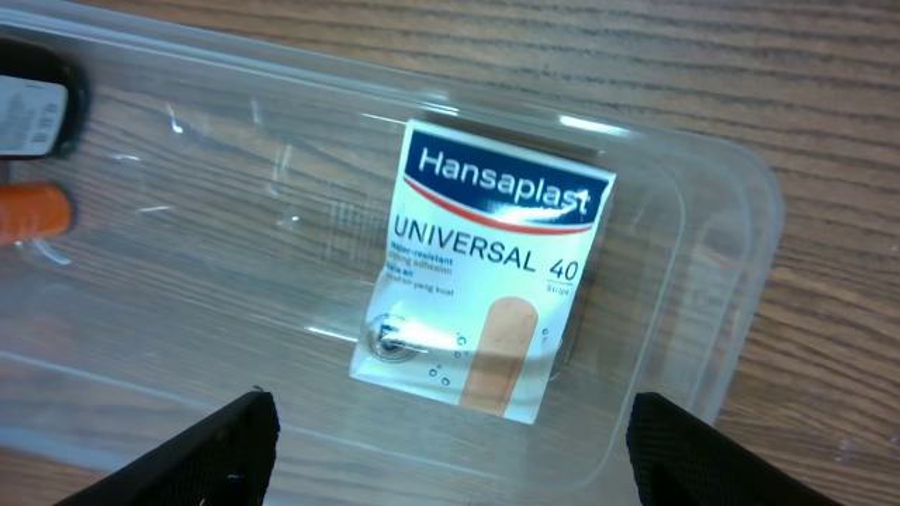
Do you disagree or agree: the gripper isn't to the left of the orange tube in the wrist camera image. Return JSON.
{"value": "agree"}

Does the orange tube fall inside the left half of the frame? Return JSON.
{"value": "yes"}

